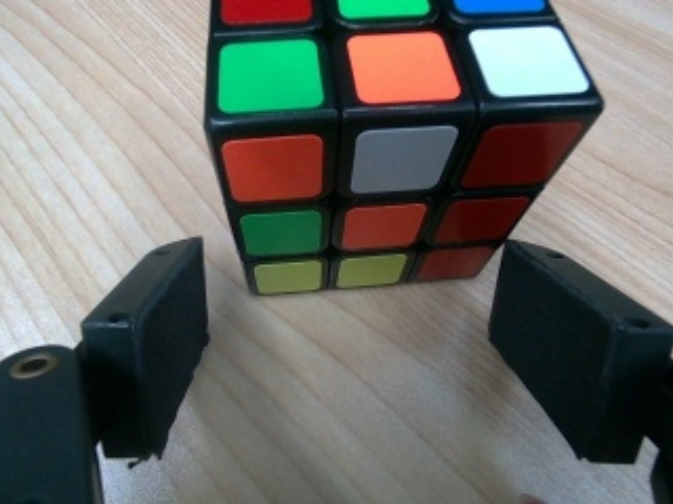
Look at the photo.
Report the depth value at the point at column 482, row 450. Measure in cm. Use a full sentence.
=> The depth of the point at column 482, row 450 is 9.6 cm.
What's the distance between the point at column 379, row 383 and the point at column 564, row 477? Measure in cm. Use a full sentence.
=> Taking depth into account, the point at column 379, row 383 and the point at column 564, row 477 are 4.0 cm apart.
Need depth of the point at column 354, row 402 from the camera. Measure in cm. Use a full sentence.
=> The point at column 354, row 402 is at a depth of 9.8 cm.
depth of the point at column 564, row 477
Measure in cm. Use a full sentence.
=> From the lens, the point at column 564, row 477 is about 9.4 cm away.
